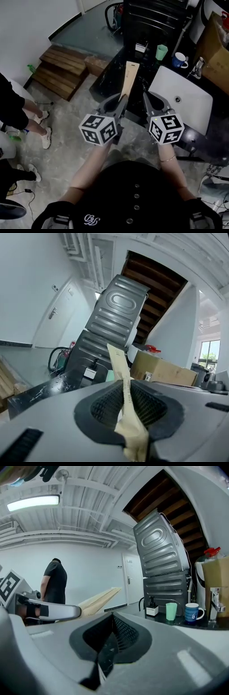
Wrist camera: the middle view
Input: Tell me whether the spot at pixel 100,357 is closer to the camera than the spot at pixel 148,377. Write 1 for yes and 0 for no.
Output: 0
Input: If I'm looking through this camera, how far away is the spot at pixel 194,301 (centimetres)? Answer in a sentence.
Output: The spot at pixel 194,301 has a depth from the camera of 91.3 centimetres.
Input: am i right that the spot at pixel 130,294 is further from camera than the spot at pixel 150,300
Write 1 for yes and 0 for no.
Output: 0
